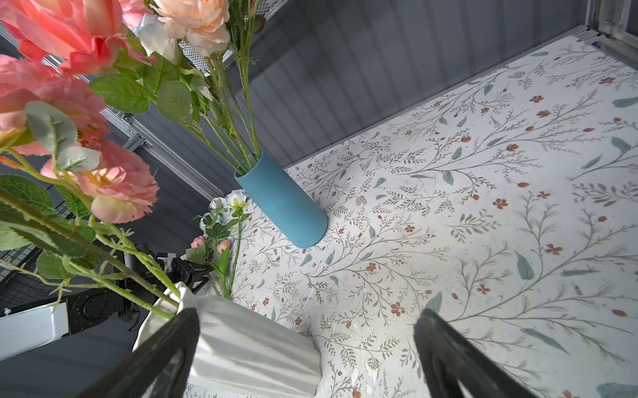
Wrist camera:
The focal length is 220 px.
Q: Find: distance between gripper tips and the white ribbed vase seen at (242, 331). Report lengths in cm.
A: 19.3
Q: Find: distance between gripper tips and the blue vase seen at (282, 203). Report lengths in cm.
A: 33.4
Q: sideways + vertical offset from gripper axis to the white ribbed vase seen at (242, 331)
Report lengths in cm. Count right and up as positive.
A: -7.0, -15.2
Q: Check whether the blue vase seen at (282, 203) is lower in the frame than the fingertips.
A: no
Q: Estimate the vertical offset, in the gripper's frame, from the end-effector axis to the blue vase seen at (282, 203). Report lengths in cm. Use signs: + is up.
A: -11.8
